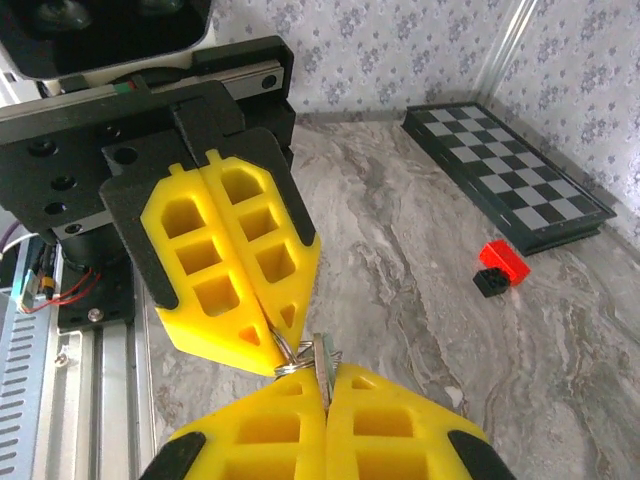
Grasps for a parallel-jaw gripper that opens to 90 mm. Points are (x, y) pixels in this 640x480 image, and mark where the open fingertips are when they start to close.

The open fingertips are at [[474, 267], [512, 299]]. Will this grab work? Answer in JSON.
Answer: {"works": true}

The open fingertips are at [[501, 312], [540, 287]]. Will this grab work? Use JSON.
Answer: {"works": false, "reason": "misses"}

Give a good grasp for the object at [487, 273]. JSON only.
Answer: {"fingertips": [[470, 252], [509, 294]]}

